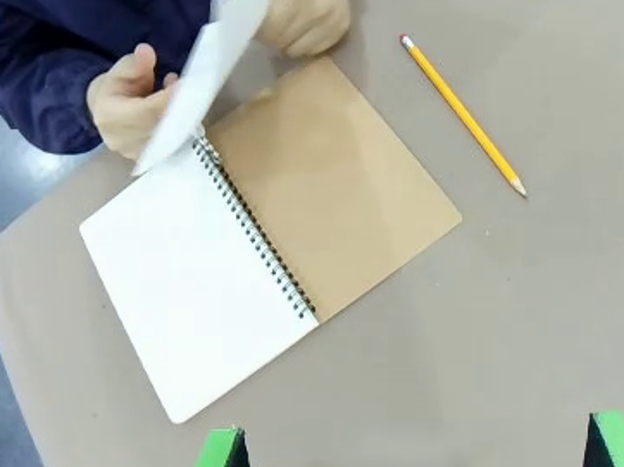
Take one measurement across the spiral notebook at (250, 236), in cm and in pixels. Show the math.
Real size: about 28.2 cm
Endpoints: (124, 328), (393, 133)
Size in the image = sqrt((393 - 124)^2 + (328 - 133)^2) = 332 px
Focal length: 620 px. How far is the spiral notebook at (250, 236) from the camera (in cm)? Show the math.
Depth = focal length * real size / size in the image = 620 * 28.2 / 332 = 52.7 cm
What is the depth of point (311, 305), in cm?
47.7
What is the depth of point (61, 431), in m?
0.497
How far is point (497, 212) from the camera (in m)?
0.466
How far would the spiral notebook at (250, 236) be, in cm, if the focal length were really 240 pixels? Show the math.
Depth = focal length * real size / size in the image = 240 * 28.2 / 332 = 20.4 cm
